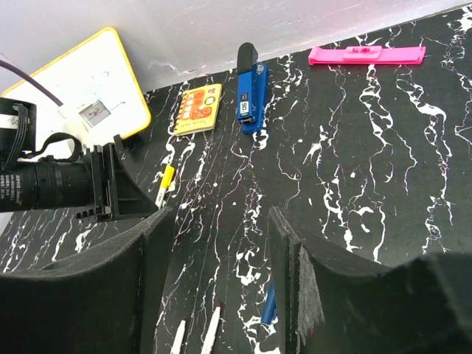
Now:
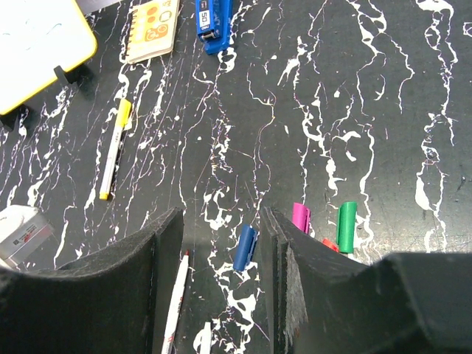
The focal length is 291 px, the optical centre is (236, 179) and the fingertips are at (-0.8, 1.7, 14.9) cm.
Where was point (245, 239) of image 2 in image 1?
[272, 296]
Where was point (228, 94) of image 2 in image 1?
[261, 168]
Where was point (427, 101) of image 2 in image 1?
[428, 186]
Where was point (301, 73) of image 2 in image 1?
[323, 155]
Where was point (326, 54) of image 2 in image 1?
[343, 142]
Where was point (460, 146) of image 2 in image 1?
[458, 226]
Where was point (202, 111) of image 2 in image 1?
[237, 181]
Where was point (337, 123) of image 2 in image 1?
[353, 199]
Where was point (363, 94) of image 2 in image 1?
[375, 176]
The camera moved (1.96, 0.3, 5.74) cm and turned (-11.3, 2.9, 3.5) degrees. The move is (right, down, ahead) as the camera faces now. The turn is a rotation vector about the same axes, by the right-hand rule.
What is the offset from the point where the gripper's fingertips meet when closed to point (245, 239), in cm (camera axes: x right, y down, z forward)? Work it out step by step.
Match in image 1: (272, 296)
Lens distortion: small, but the parallax is too slight for a reliable depth
Depth: about 26.6 cm
Right of the camera = (x - centre x) * depth / focal length = (245 - 236) * 26.6 / 291 = 0.8 cm
Down from the camera = (y - centre y) * depth / focal length = (239 - 179) * 26.6 / 291 = 5.5 cm
From the fingertips = (right, down, depth) - fingertips = (0.8, 5.5, 26.6) - (-0.8, 1.7, 14.9) = (1.6, 3.8, 11.7) cm
Between the fingers? no
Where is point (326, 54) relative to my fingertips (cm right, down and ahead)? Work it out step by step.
Match in image 1: (343, 142)
Lens distortion: small
Corrected for the turn = (343, 142) rotated by (11.3, -2.9, -3.5) degrees = (327, 76)
Disparity in y = 76 - 54 = 22 px
Pixels from centre = 76 - 179 = -103 px
Depth = (focal length * move down - pixels from centre * move ahead) / disparity = (291 * 0.3 - (-103) * 5.74) / 22 = (87.3 - (-591.22)) / 22 = 678.52 / 22 = 30.8 cm
Right of the camera = (x - centre x) * depth / focal length = (326 - 236) * 30.8 / 291 = 9.5 cm
Down from the camera = (y - centre y) * depth / focal length = (54 - 179) * 30.8 / 291 = -13.2 cm
From the fingertips = (right, down, depth) - fingertips = (9.5, -13.2, 30.8) - (-0.8, 1.7, 14.9) = (10.3, -14.9, 15.9) cm
Between the fingers? no
